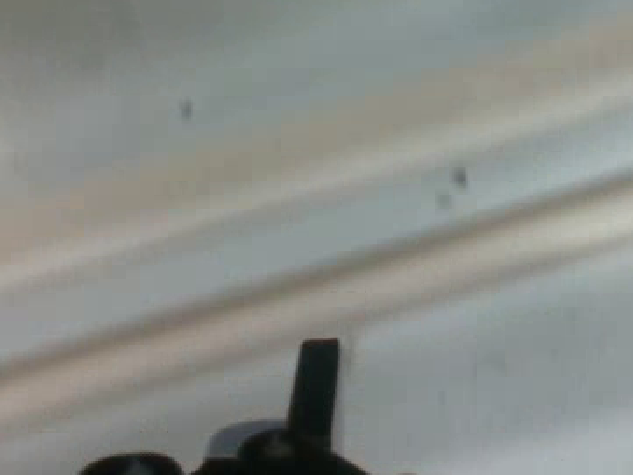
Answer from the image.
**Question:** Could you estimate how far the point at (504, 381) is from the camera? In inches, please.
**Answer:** 16 inches.

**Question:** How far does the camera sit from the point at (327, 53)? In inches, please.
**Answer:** 17 inches.

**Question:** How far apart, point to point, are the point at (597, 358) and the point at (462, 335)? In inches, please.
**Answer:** 2 inches.

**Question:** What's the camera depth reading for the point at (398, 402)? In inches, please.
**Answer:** 16 inches.

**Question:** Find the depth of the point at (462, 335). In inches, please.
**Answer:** 16 inches.

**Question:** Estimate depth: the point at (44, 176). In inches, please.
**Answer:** 18 inches.

